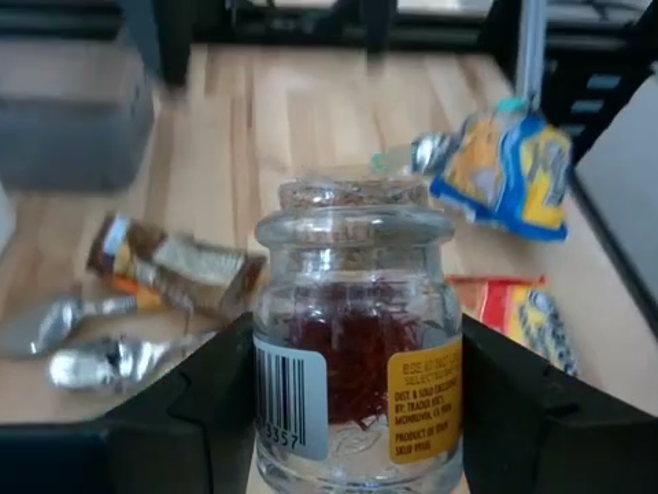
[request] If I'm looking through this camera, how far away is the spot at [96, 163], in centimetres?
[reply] 35.6 centimetres
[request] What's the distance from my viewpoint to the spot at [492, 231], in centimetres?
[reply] 40.8 centimetres
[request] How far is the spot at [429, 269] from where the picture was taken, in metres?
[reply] 0.081 metres
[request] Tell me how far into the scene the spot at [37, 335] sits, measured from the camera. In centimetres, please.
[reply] 28.9 centimetres
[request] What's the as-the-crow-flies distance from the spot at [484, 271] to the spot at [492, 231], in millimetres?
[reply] 47 millimetres
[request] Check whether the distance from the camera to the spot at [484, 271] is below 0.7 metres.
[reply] Yes
